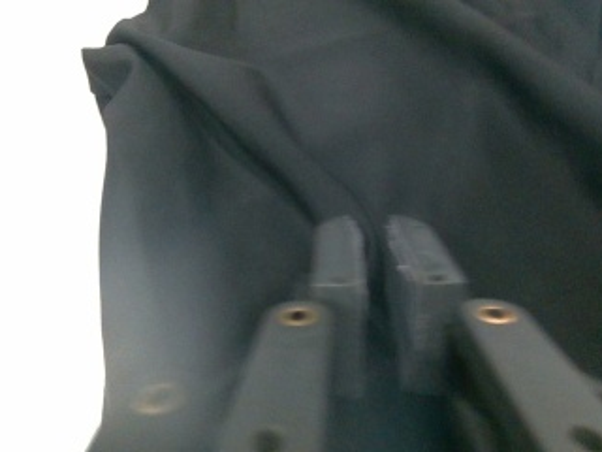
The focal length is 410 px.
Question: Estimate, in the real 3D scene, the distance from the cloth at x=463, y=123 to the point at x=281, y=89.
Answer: 7 cm

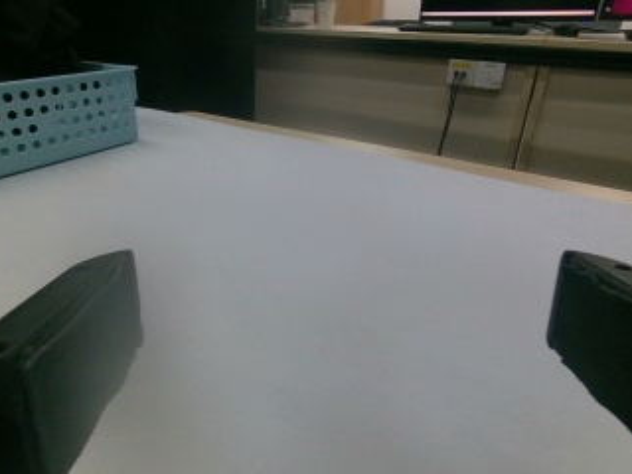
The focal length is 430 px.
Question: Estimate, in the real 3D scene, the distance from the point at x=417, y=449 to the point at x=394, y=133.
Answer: 154 cm

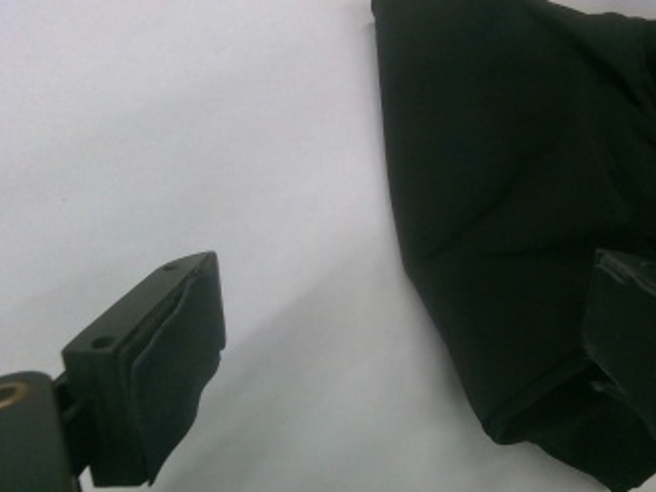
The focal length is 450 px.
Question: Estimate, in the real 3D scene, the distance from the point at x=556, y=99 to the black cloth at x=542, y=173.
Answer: 5 cm

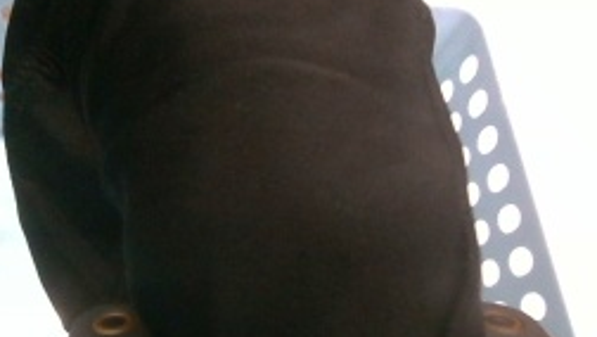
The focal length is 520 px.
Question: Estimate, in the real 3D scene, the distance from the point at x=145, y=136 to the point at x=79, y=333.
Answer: 3 cm

